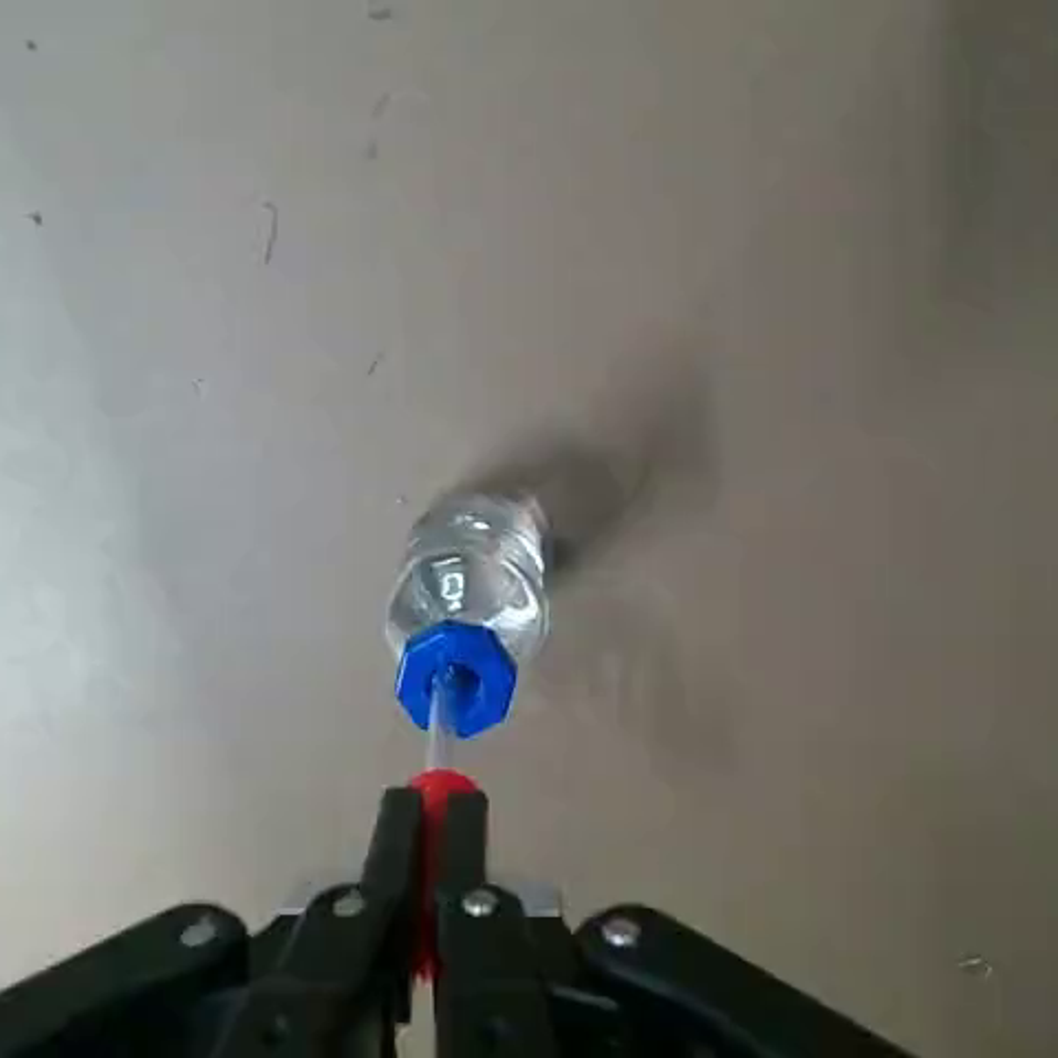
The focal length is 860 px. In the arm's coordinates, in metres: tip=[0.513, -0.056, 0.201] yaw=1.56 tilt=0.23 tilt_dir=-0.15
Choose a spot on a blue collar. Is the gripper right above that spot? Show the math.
Blue collar: pixel (450, 677)
Spot straight below the gripper: (474, 552)
Gap right in the picture ≈ -0.005 m
Gap up in the picture ≈ -0.017 m
Picture right, in the arm's axes = (cos(yaw), sin(yaw)) = (cos(1.56), sin(1.56)) = (0.011, 1.000)
Picture up, in the arm's axes = (-sin(yaw), cos(yaw)) = (-1.000, 0.011)
Move = gap right × picture right + gap up × picture up = -0.005 × (0.011, 1.000) + (-0.017) × (-1.000, 0.011) = (0.017, -0.005) m
New position = tip + move = (0.513, -0.056) + (0.017, -0.005) = (0.530, -0.061) m
Length of the move = √(0.017² + (-0.005)²) = 0.018 m
Lined up (within 0.02 m)? 0.018 < 0.02, so yes
